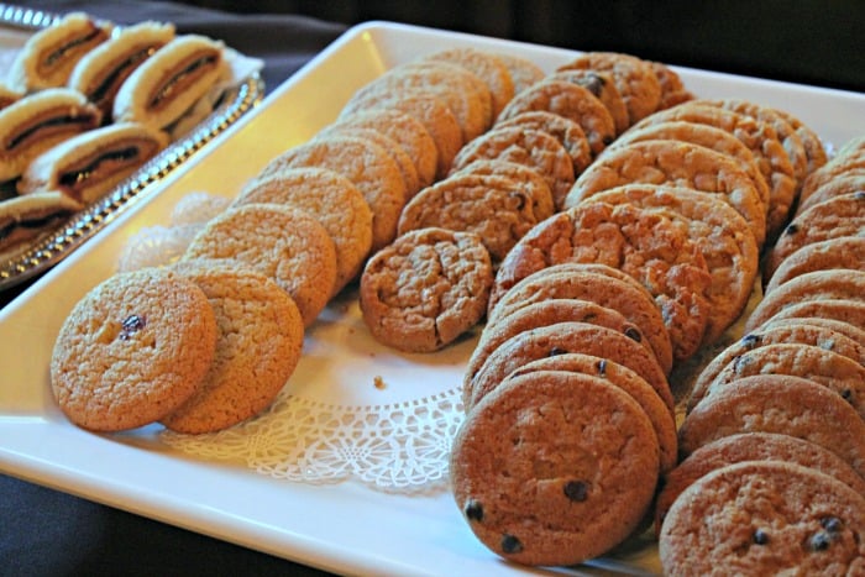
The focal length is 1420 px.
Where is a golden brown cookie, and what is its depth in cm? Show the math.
Location: (629, 255)
Opposite edges: (533, 230), (706, 289)
Apparent size = sqrt((706 - 533)**2 + (289 - 230)**2) = 183 px
Real size ~ 6.7 cm
Depth = focal length * real size / apparent size = 1420 * 6.7 / 183 = 52.0 cm
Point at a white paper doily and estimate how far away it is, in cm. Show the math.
Location: (331, 393)
Opposite edges: (124, 252), (445, 470)
Apparent size = sqrt((445 - 124)**2 + (470 - 252)**2) = 388 px
Real size ~ 14.4 cm
Depth = focal length * real size / apparent size = 1420 * 14.4 / 388 = 52.7 cm
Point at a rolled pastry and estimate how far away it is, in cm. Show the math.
Location: (93, 161)
Opposite edges: (17, 188), (166, 135)
Apparent size = sqrt((166 - 17)**2 + (188 - 135)**2) = 158 px
Real size ~ 7.4 cm
Depth = focal length * real size / apparent size = 1420 * 7.4 / 158 = 66.5 cm
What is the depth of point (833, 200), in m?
0.53
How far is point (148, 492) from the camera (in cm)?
47.6
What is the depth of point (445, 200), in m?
0.58
